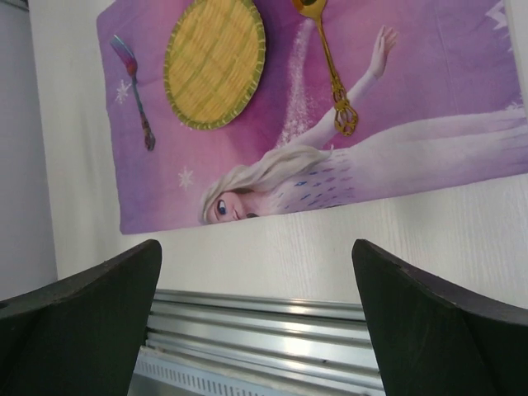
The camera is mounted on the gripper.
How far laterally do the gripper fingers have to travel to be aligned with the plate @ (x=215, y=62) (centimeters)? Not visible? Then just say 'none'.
left by 6.0 centimeters

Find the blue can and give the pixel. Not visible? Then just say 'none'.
none

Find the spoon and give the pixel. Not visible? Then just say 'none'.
(x=330, y=67)

